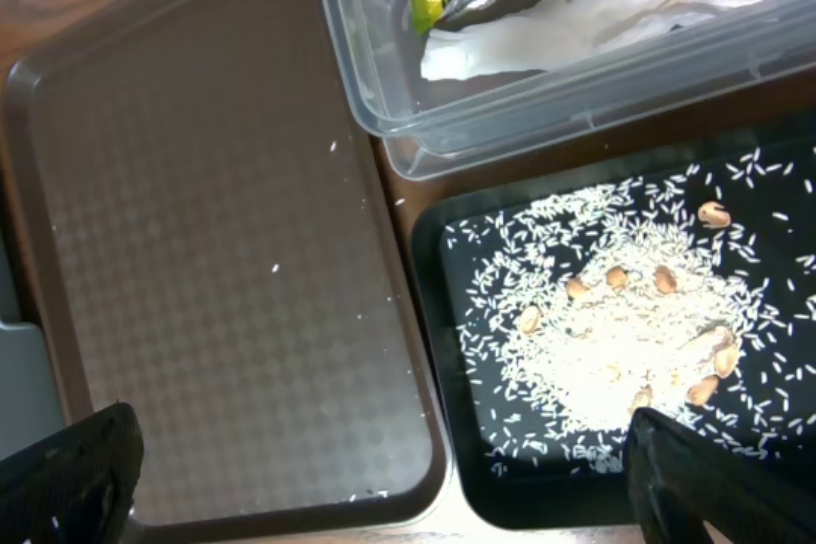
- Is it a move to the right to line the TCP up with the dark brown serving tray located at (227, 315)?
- No
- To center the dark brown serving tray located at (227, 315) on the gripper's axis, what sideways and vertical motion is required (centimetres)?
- 11.0 cm left; 10.7 cm down
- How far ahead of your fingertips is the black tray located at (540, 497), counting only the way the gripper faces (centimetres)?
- 13.9 cm
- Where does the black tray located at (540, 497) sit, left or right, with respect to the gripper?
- Right
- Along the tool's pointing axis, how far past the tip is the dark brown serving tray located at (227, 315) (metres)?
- 0.239 m
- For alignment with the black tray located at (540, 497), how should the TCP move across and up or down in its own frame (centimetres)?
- 9.8 cm right; 17.5 cm down
